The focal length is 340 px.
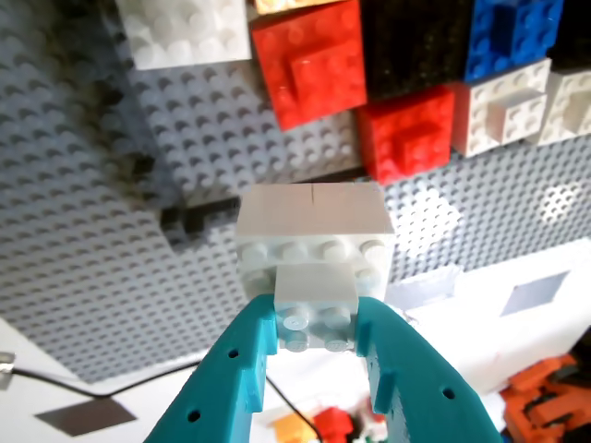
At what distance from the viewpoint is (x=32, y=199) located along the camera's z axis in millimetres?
136

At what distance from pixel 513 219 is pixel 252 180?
0.507 feet

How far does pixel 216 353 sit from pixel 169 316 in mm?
117

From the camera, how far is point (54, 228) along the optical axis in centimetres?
14.7

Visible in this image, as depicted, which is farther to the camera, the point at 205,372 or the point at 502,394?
the point at 502,394

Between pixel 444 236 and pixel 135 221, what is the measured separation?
6.30 inches

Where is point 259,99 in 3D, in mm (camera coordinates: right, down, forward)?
(-9, -51, 122)

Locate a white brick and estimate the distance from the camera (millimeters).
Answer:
(314, 254), 116 millimeters

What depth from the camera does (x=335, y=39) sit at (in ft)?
0.31

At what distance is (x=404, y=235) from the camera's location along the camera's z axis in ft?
0.61

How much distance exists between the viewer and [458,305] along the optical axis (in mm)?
258

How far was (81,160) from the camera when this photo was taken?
12.7 cm

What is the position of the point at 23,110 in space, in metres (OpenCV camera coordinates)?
(-0.084, -0.043, 0.113)

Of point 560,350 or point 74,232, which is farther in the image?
point 560,350

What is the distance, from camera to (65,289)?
0.17 metres

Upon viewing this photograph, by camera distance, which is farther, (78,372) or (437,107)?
(78,372)

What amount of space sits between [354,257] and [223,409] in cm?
6.2

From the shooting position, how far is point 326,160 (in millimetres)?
145
